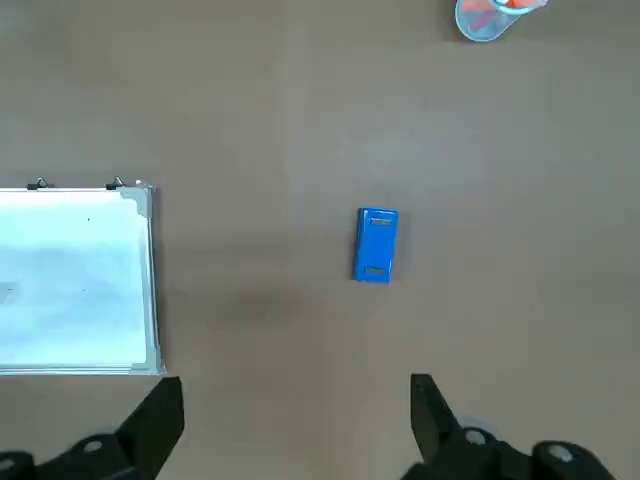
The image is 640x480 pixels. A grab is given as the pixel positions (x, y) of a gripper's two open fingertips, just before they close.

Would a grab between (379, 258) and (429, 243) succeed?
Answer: No

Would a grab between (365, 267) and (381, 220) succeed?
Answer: No

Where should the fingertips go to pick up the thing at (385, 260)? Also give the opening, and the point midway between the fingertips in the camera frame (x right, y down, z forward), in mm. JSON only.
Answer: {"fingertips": [[349, 241], [397, 246]], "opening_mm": 74, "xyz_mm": [79, 4, 589]}

